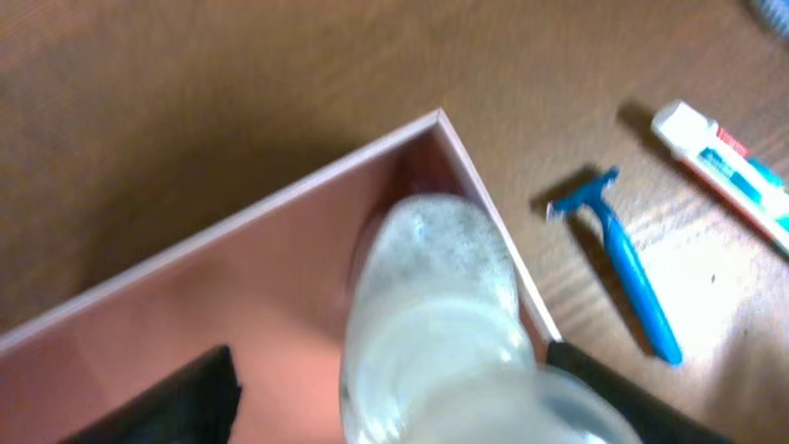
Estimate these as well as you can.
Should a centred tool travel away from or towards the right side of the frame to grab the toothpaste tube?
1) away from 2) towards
2)
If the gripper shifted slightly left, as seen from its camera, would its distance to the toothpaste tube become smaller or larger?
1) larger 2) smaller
1)
